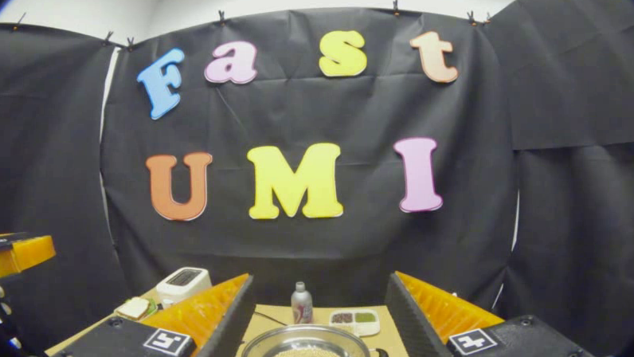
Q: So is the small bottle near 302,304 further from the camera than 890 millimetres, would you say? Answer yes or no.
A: no
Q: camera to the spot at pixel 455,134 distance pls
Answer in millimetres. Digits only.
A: 851
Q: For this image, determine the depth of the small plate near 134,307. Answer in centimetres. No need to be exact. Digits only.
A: 63
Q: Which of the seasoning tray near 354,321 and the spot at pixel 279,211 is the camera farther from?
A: spot at pixel 279,211
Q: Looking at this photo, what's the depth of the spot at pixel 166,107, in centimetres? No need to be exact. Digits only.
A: 101
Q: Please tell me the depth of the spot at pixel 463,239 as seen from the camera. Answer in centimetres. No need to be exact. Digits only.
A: 84
